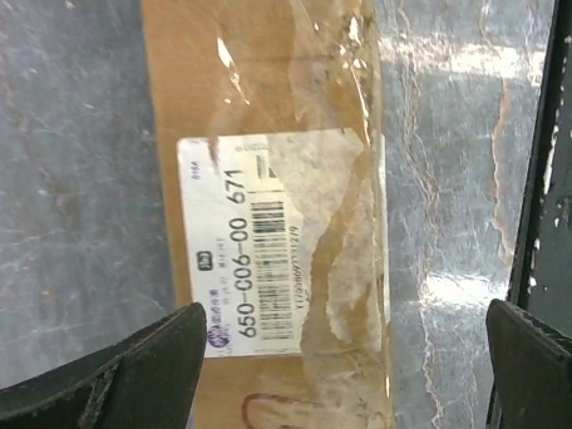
- camera depth of the white label at pixel x=241, y=218 (mm): 164
- the white label at pixel x=241, y=218 aperture needed (mm): 38
- longest extent of the white label at pixel x=241, y=218 (mm): 74
